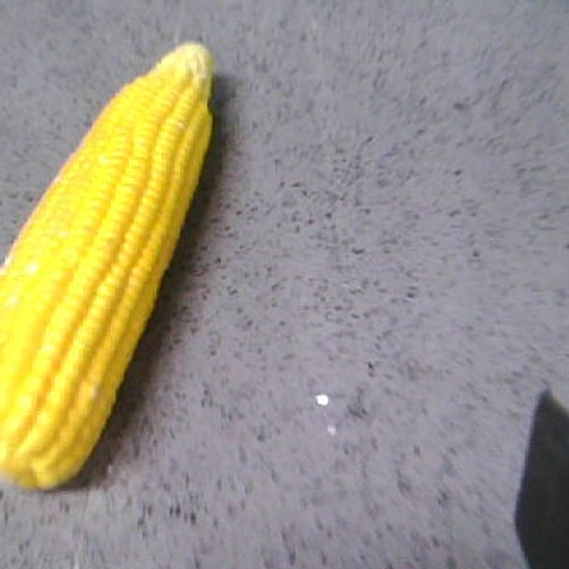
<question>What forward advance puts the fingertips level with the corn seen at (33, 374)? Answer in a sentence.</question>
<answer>Along the tool axis, the corn sits beyond the tool tip by 117 mm.</answer>
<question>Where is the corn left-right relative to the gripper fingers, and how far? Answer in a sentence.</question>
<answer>With respect to the gripper tips, the lateral displacement of the corn is 60 mm to the left.</answer>
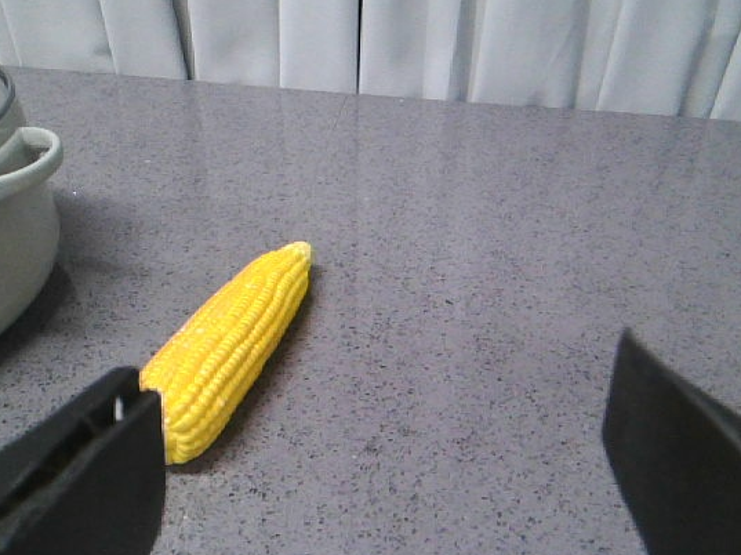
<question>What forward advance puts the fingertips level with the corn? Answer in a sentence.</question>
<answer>Along the tool axis, the corn sits beyond the tool tip by 204 mm.</answer>
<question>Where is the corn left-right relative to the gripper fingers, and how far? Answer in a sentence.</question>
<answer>With respect to the gripper tips, the lateral displacement of the corn is 85 mm to the left.</answer>
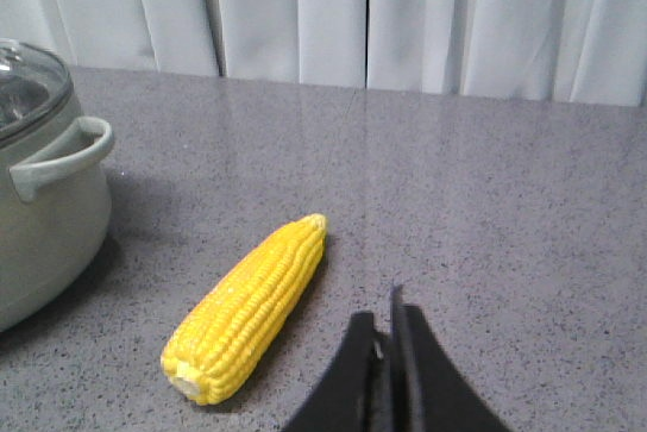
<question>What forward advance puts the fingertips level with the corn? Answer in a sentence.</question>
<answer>Along the tool axis, the corn sits beyond the tool tip by 185 mm.</answer>
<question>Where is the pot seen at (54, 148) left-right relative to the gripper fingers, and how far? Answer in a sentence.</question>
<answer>With respect to the gripper tips, the lateral displacement of the pot is 204 mm to the left.</answer>
